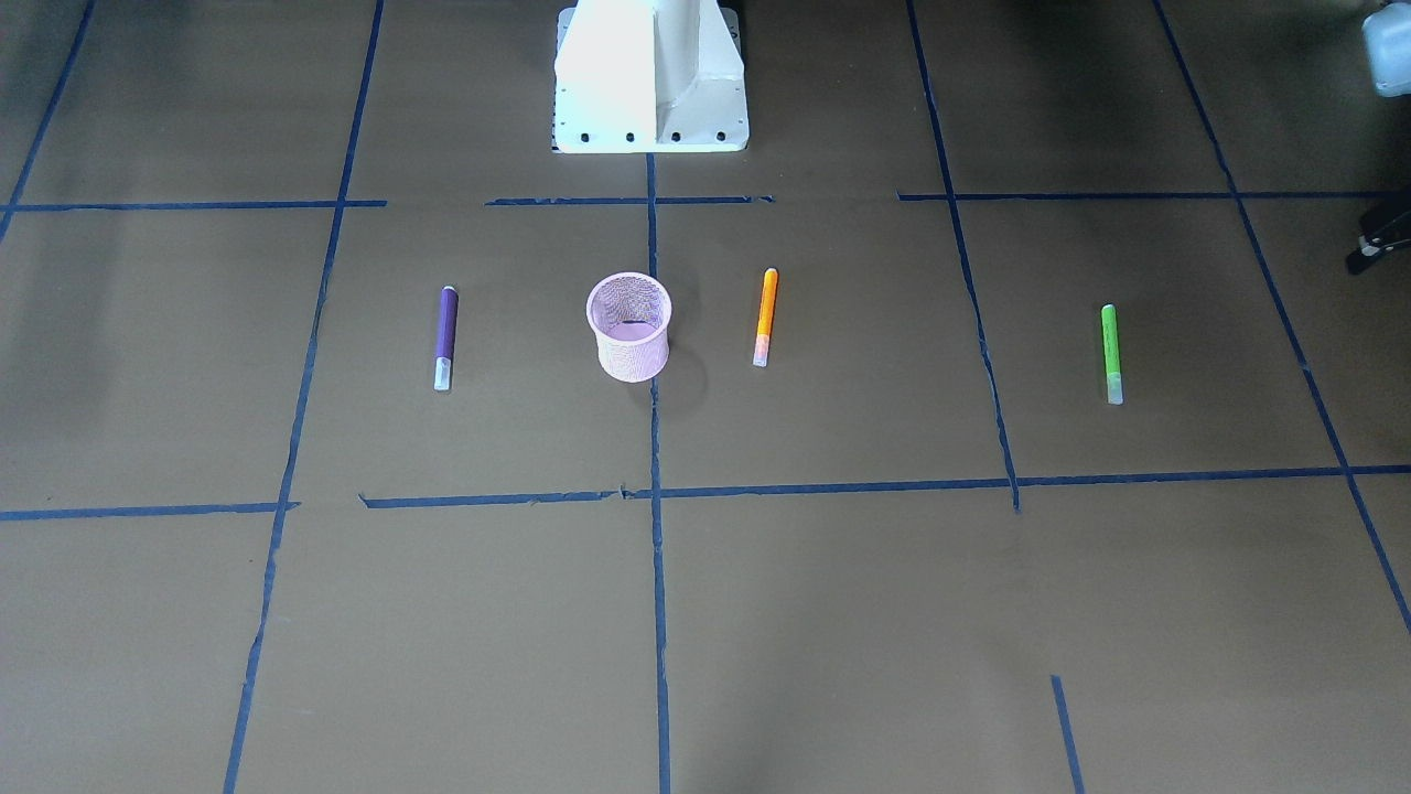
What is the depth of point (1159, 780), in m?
0.742
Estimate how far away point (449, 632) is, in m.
0.770
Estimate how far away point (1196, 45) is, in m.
1.173
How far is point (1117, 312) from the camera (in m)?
0.954
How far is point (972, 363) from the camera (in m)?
0.925
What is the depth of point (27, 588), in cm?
76.6
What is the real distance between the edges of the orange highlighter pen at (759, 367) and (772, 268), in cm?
13.1
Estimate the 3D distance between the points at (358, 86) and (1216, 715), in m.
1.281
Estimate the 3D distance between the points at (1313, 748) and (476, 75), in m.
1.271
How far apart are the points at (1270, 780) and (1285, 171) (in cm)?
81.1
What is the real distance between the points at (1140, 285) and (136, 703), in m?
1.215
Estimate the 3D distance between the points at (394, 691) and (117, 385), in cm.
47.9
